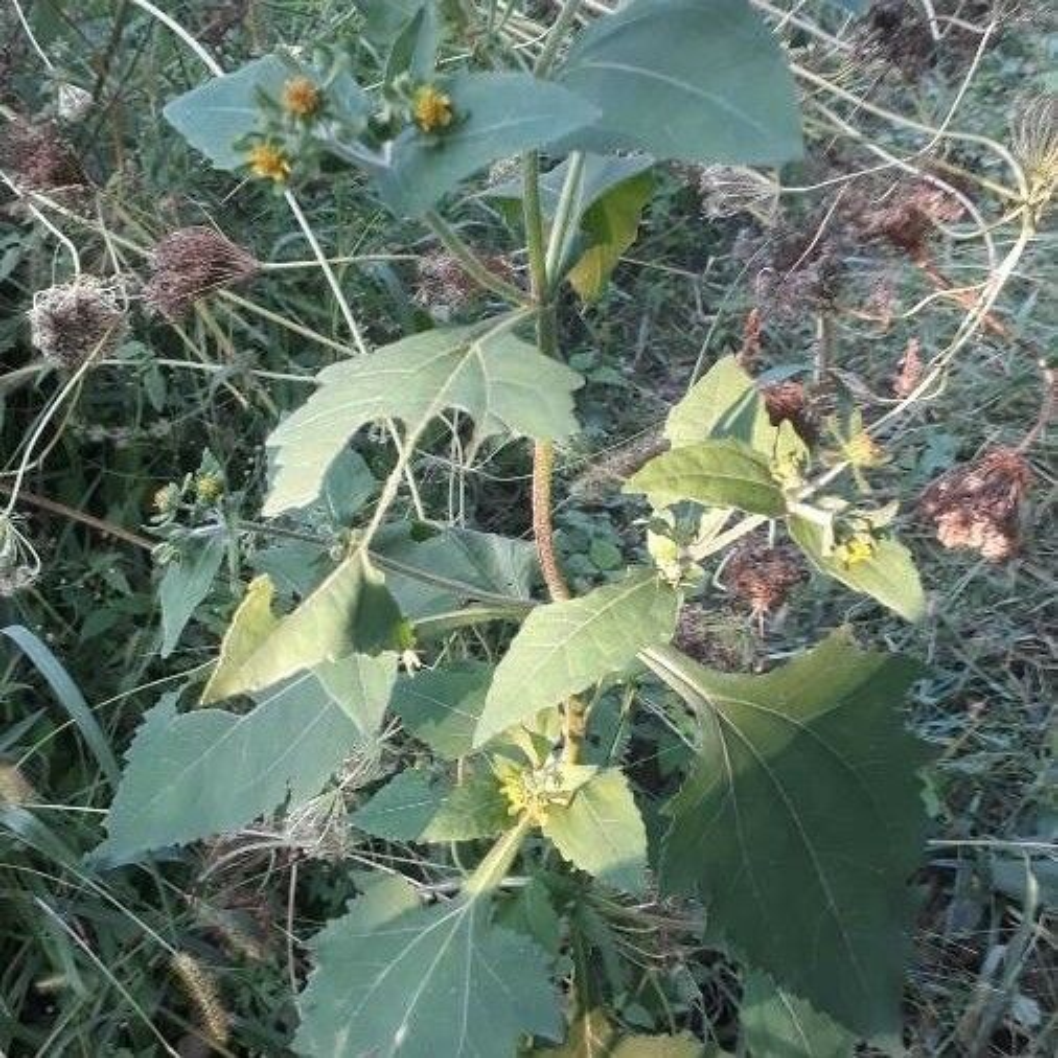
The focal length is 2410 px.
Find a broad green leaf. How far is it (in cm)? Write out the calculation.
Position in the image: (803, 822)
Opposite edges: (778, 668), (841, 1023)
Size in the image = √((841 - 778)² + (1023 - 668)²) = 361 px
Physical size ≈ 13.4 cm
Depth = focal length · physical size / size in the image = 2410 · 13.4 / 361 = 89.5 cm
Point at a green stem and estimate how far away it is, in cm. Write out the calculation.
Position in the image: (473, 262)
Opposite edges: (425, 218), (525, 304)
Size in the image = √((525 - 425)² + (304 - 218)²) = 132 px
Physical size ≈ 4.6 cm
Depth = focal length · physical size / size in the image = 2410 · 4.6 / 132 = 84.0 cm
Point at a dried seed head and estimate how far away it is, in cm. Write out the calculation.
Position in the image: (979, 504)
Opposite edges: (946, 546), (1021, 454)
Size in the image = √((1021 - 946)² + (546 - 454)²) = 119 px
Physical size ≈ 5.0 cm
Depth = focal length · physical size / size in the image = 2410 · 5.0 / 119 = 101.3 cm
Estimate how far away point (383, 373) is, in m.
0.800
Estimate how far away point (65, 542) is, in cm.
131.4
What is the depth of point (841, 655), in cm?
90.3
